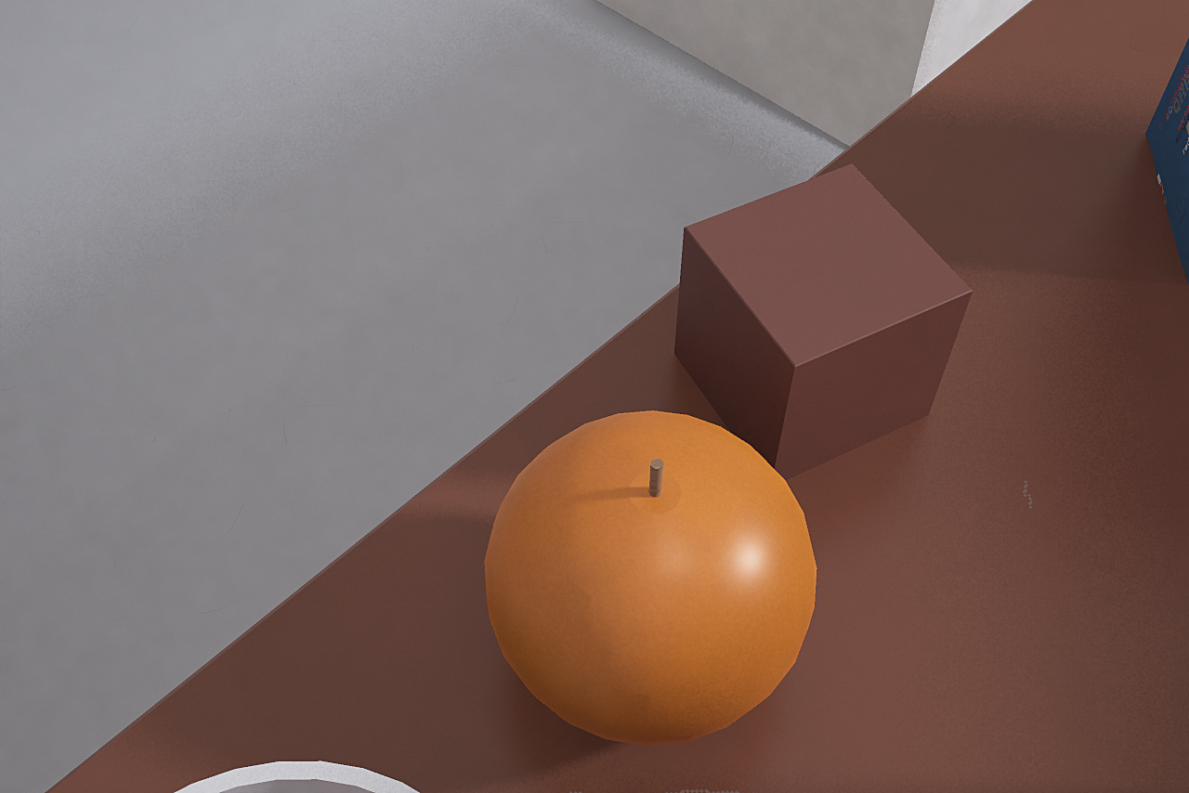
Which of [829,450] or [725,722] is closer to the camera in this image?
[725,722]

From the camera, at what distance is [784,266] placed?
0.308 meters

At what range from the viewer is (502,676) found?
11.71 inches

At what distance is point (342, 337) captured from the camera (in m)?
1.303

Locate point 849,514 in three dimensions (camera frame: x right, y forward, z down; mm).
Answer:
(67, 325, 31)

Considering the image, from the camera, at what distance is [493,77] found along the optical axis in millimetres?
1561

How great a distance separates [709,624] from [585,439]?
0.158 ft

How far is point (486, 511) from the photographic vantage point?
326 millimetres

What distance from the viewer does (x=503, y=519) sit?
26.5cm

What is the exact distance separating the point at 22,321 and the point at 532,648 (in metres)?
1.226

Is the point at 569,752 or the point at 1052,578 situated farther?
the point at 1052,578

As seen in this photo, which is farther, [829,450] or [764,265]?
[829,450]

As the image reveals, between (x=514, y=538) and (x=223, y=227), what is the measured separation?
48.52 inches

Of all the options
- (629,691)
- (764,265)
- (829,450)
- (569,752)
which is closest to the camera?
(629,691)

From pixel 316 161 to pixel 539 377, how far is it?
1.394 feet

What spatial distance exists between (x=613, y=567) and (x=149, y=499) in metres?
1.034

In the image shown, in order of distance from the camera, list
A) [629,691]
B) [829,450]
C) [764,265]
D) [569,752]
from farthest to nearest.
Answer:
[829,450]
[764,265]
[569,752]
[629,691]

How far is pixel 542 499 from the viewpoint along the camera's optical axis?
0.839ft

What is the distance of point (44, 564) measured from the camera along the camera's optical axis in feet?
3.736

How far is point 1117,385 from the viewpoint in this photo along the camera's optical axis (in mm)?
351

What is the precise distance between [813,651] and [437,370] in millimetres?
1001

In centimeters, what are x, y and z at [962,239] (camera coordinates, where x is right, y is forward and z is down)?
(11.4, 38.6, -4.9)

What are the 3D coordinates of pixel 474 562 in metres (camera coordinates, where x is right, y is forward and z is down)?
(-0.031, 0.316, 0.042)
